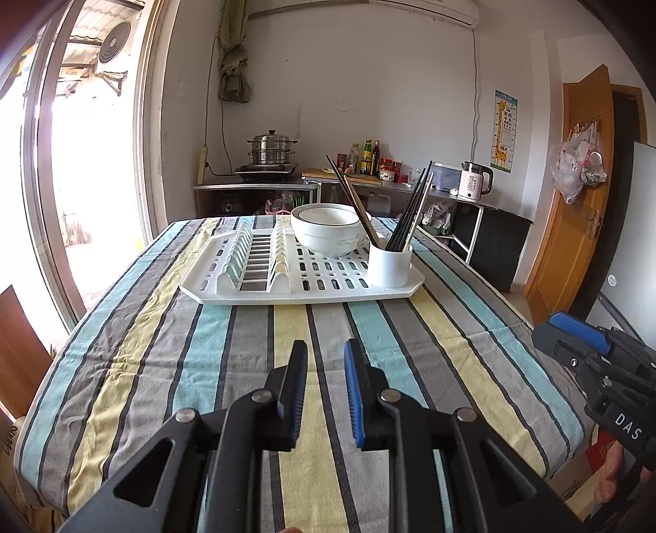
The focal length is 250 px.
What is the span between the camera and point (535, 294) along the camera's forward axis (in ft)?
5.032

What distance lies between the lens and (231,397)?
21.2 cm

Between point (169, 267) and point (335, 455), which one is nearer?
point (335, 455)

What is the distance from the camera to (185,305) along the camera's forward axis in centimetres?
32.6

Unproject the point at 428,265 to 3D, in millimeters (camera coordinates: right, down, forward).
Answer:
(217, -33, 493)

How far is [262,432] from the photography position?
6.5 cm

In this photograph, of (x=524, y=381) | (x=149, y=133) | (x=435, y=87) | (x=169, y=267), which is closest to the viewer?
(x=524, y=381)

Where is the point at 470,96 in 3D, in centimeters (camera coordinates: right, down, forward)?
(109.5, -138.5, 125.8)

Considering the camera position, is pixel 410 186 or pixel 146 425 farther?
pixel 410 186

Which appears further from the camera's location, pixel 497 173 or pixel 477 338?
pixel 497 173

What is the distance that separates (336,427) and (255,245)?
399mm

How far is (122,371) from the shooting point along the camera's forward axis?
20.7cm

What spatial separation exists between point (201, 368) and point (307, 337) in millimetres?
129

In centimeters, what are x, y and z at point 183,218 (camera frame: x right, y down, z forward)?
(-79.8, -35.8, 124.4)

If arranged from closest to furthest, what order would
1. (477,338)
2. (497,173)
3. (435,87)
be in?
(477,338), (435,87), (497,173)

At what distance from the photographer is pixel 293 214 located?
461mm

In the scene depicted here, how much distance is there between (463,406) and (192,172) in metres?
1.546

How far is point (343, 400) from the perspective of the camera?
221 mm

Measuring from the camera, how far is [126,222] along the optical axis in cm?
106.6

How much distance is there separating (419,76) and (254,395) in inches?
80.08

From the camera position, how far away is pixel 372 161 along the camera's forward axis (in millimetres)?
1559

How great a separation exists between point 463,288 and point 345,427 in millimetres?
349

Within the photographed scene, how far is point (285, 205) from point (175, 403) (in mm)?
1318
